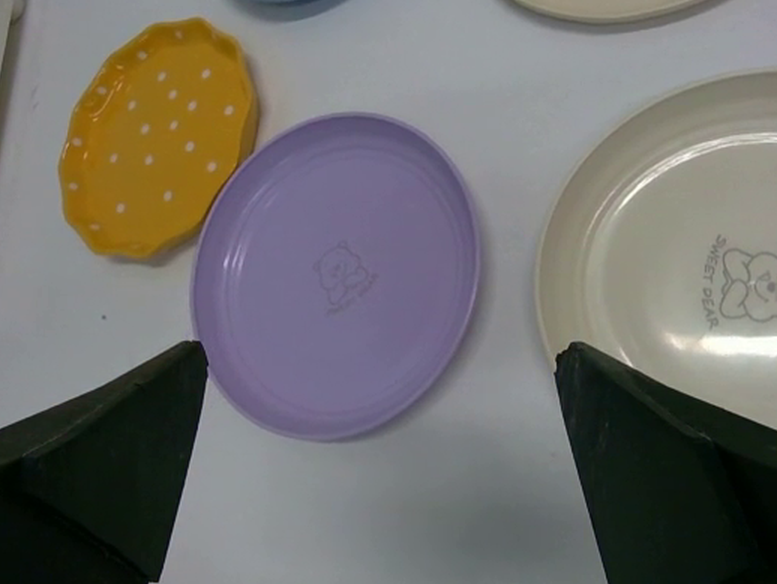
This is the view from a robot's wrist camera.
**Along the horizontal axis, is the orange dotted scalloped plate seen at 164,119 left of the end effector?
A: No B: Yes**
B

**Does the gripper undershoot the orange dotted scalloped plate seen at 164,119 with its fingertips when it advances 20 cm in its pointing direction?
A: No B: Yes**
B

